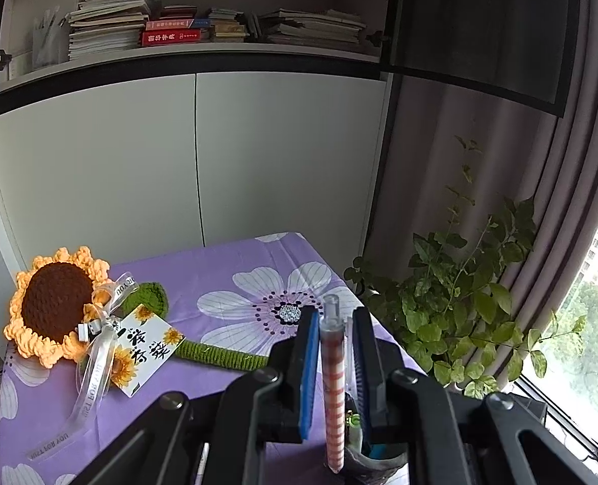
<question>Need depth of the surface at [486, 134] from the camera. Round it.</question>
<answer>0.61 meters</answer>
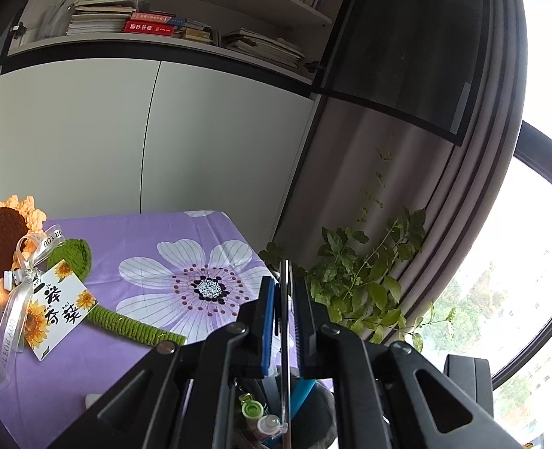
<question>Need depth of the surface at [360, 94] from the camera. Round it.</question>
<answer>0.58 meters</answer>
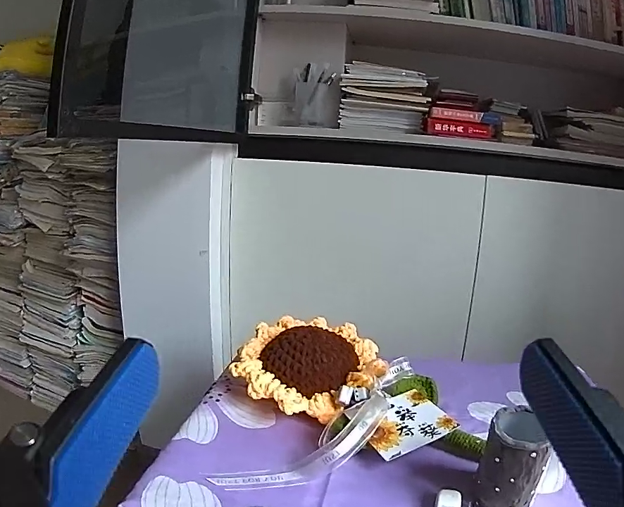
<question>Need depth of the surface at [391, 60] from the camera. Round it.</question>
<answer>1.07 meters</answer>
